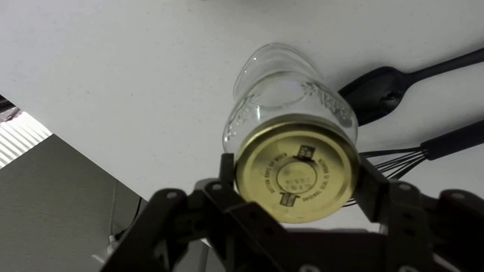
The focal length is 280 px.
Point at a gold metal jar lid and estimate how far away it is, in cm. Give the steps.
Position in the image: (298, 158)
Opposite edges: (248, 135), (348, 199)
Span in the image = sqrt((348 - 248)**2 + (199 - 135)**2) = 119 px
True span ~ 6.6 cm
Distance = focal length * true span / span in the image = 280 * 6.6 / 119 = 15.5 cm
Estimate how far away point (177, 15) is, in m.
0.273
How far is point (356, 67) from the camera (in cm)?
28.7
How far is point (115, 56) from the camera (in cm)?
29.6
